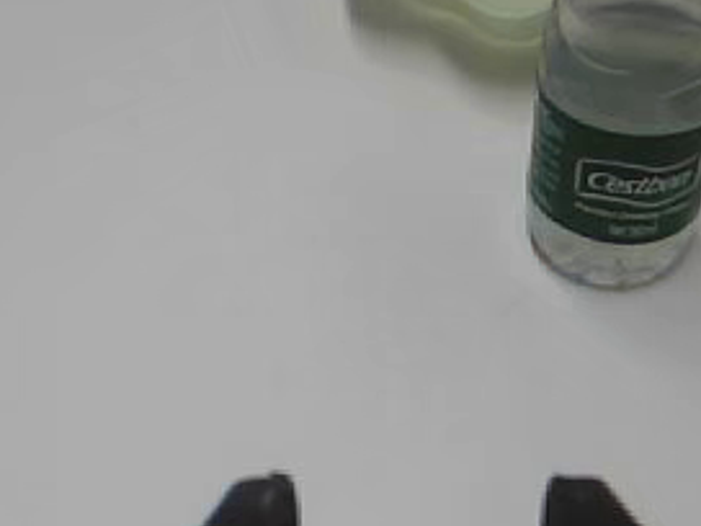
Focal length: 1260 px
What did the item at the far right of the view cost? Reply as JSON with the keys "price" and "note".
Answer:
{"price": null, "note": "The photo doesn't show what it cost, so I can't tell."}
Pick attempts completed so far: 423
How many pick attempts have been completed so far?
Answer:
So far, 423 pick attempts have been completed.
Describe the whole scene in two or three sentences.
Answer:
A clear plastic bottle with a dark green label stands on a plain white surface at the upper right. Part of a pale green object with a curved edge shows at the top, beside the bottle. Two dark gripper tips poke in at the bottom edge, with nothing held between them.
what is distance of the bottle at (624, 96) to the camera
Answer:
Looks like 38.6 cm.
